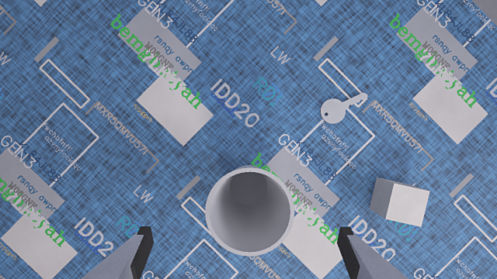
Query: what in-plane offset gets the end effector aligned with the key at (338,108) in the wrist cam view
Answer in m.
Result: 0.099 metres to the right and 0.018 metres up.
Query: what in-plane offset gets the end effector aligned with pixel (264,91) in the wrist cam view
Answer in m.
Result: 0.020 metres to the right and 0.034 metres up.
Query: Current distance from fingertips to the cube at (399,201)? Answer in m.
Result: 0.183 metres.
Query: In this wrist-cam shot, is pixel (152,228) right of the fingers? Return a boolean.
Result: False
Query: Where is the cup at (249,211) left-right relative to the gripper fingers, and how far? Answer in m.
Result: 0.003 metres to the right.
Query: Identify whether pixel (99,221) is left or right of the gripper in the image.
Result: Left.
